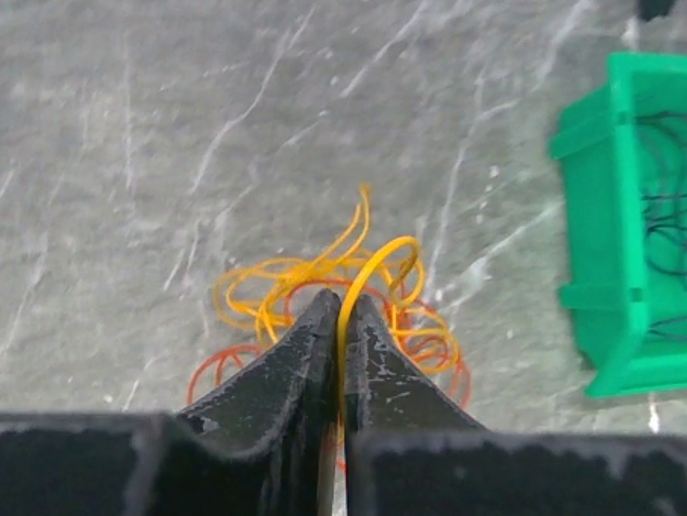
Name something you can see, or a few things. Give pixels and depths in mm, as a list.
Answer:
- green bin [604, 147]: 345 mm
- bench [5, 85]: 357 mm

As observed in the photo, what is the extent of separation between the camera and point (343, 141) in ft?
1.252

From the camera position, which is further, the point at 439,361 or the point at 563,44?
the point at 563,44

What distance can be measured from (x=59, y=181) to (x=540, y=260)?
27.9 centimetres

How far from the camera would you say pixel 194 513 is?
0.133 feet

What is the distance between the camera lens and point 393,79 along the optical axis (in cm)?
38.9

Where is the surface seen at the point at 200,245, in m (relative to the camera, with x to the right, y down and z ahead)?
(-0.078, -0.007, 0.366)

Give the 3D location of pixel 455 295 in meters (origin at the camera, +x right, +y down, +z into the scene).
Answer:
(0.066, 0.022, 0.385)

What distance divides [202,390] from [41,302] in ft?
0.315

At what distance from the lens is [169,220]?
365 mm

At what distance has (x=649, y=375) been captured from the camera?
0.355m

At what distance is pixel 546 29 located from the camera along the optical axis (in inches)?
15.97

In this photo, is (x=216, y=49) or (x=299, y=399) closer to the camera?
(x=299, y=399)

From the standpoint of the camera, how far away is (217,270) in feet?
1.202

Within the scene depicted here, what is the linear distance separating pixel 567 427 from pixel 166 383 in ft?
0.764

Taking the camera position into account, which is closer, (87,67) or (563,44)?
(87,67)

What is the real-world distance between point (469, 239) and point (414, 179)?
0.158ft

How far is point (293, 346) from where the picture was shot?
0.356 feet
